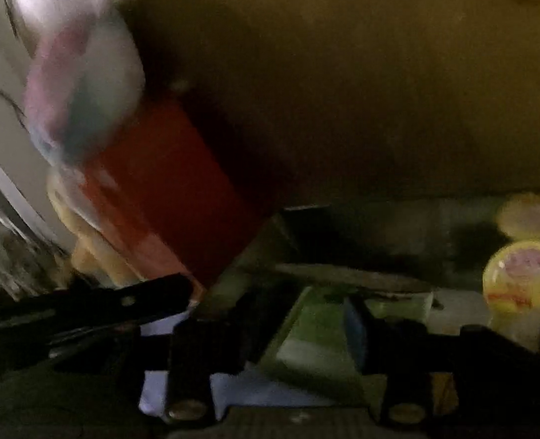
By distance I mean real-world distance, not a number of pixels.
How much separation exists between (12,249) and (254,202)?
0.741m

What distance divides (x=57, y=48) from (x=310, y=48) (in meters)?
0.225

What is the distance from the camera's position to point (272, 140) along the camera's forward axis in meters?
0.351

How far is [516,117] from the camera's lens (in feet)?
0.661

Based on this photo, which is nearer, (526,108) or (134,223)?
(526,108)

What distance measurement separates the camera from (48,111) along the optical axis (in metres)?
0.270

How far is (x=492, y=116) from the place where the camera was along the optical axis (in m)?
0.213

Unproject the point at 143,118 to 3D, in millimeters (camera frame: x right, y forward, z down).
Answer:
(-118, 320, -92)

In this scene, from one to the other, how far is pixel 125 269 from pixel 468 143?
48.8 centimetres

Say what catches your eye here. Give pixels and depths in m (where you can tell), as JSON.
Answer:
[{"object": "shallow open tray", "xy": [407, 215], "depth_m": 0.210}, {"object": "green packet", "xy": [317, 334]}]

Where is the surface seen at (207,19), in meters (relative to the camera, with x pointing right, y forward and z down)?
(-0.057, 0.285, -0.172)

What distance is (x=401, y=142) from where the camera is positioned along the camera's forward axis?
27.3 cm

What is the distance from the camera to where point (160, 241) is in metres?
0.331

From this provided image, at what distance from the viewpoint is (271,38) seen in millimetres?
267

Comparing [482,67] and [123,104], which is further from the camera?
[123,104]

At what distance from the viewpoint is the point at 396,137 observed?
0.893 feet

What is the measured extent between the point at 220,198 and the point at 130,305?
211 millimetres

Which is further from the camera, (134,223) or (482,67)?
(134,223)
